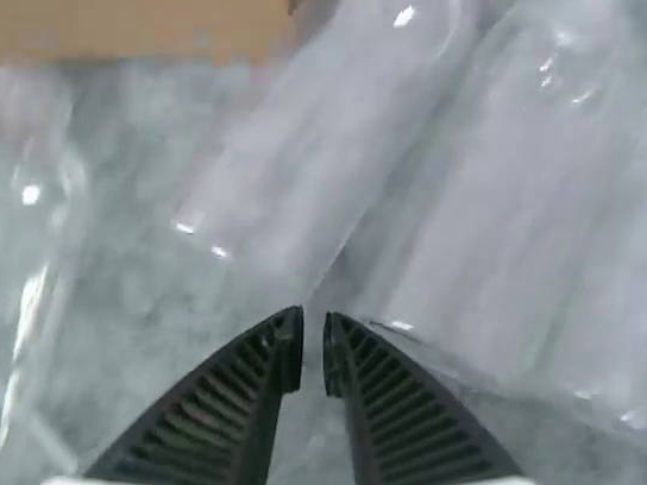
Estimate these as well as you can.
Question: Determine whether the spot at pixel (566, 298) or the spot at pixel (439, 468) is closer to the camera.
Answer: the spot at pixel (439, 468)

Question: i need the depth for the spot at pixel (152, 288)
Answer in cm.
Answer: 15.4 cm

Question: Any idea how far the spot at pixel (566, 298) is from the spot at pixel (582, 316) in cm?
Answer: 0.6 cm

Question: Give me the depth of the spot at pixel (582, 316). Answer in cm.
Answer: 14.5 cm

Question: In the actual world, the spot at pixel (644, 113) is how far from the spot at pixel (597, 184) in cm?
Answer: 2.7 cm

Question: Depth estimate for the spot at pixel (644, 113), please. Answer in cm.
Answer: 15.3 cm

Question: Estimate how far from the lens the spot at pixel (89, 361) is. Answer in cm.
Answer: 15.1 cm

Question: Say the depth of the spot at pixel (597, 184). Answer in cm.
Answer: 15.1 cm

